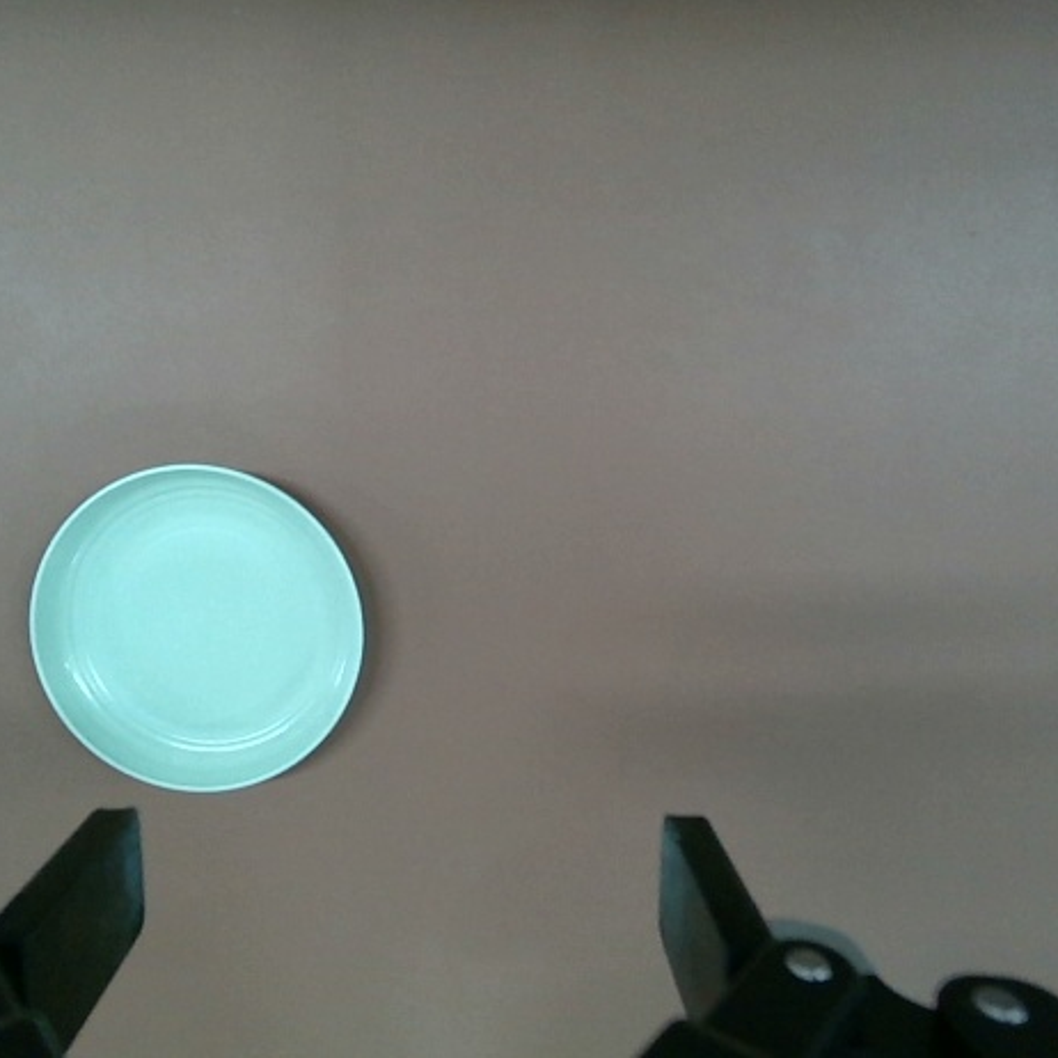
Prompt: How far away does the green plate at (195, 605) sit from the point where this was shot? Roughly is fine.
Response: 54 centimetres.

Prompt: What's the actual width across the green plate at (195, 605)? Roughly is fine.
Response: 20 centimetres.

